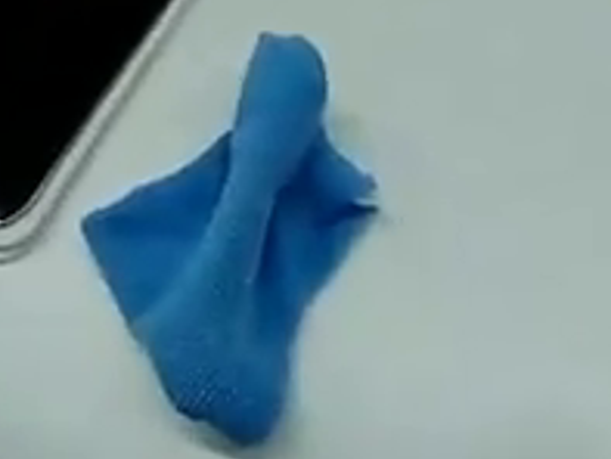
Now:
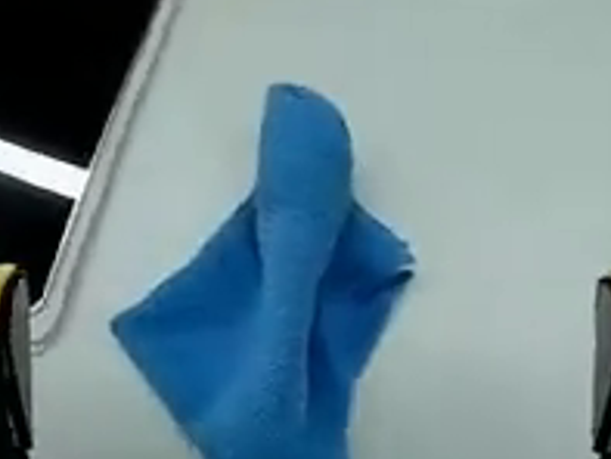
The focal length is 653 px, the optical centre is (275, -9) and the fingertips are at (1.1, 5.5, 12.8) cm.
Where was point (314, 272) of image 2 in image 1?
[275, 182]
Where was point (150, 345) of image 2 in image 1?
[114, 246]
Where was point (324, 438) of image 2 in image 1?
[266, 349]
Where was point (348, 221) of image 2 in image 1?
[314, 147]
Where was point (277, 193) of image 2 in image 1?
[250, 114]
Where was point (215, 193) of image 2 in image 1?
[201, 131]
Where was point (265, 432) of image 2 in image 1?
[208, 334]
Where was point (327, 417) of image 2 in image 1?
[272, 329]
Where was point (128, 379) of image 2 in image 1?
[88, 276]
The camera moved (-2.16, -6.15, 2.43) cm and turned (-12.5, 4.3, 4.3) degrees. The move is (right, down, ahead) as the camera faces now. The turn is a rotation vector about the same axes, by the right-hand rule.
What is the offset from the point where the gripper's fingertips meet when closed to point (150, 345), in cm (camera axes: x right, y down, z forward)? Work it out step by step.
In image 1: (114, 246)
Lens distortion: too large to triangulate
Depth ≈ 16.6 cm
Right of the camera ≈ -3.6 cm
Down from the camera ≈ 10.2 cm
Offset = (right, down, depth) − fingertips = (-3.6, 10.2, 16.6) − (1.1, 5.5, 12.8) = (-4.7, 4.7, 3.8) cm
Between the fingers? no
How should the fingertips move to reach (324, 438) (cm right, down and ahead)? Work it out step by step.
In image 1: (266, 349)
Lens distortion: too large to triangulate
Depth ≈ 14.0 cm
Right of the camera ≈ 1.2 cm
Down from the camera ≈ 11.6 cm
Offset = (right, down, depth) − fingertips = (1.2, 11.6, 14.0) − (1.1, 5.5, 12.8) = (0.1, 6.1, 1.2) cm
Between the fingers? no
